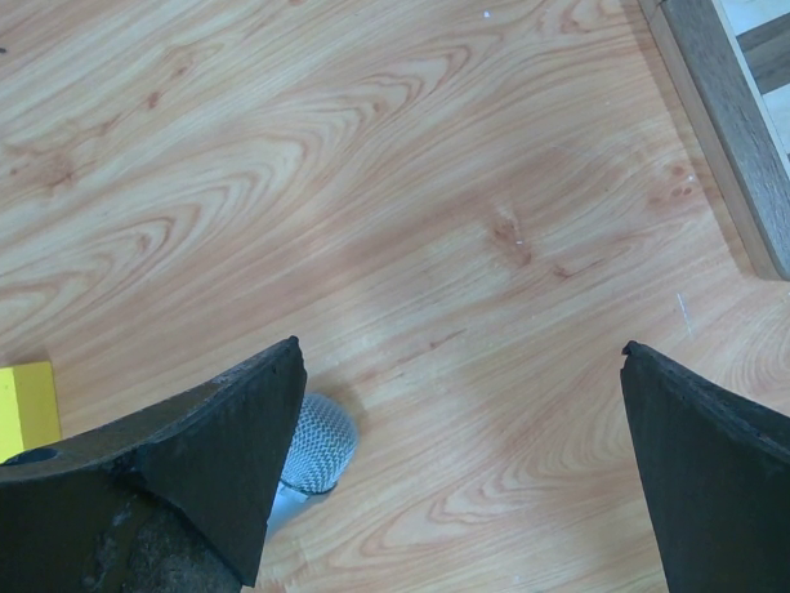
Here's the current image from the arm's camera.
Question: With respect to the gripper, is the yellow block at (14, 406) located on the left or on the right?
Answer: Left

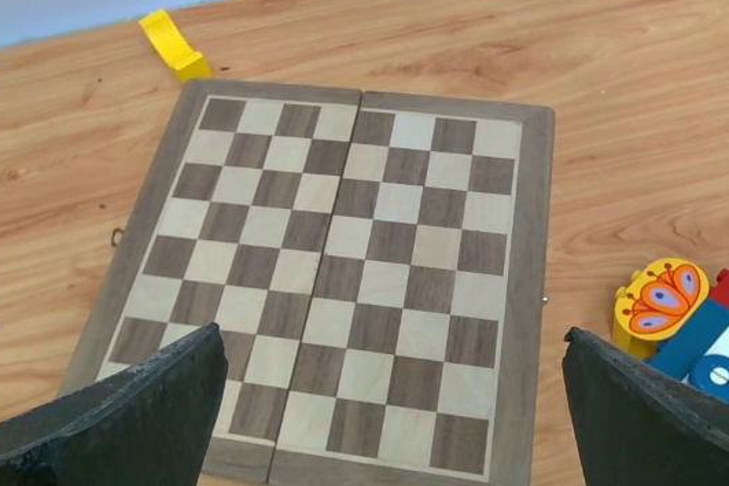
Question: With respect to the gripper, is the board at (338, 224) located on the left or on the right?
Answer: Left

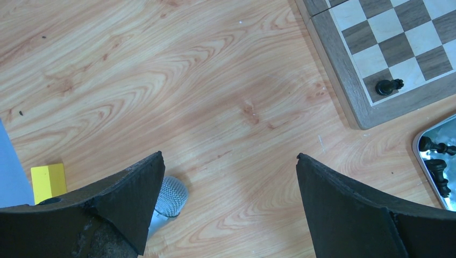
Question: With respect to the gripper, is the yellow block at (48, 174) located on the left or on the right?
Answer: Left

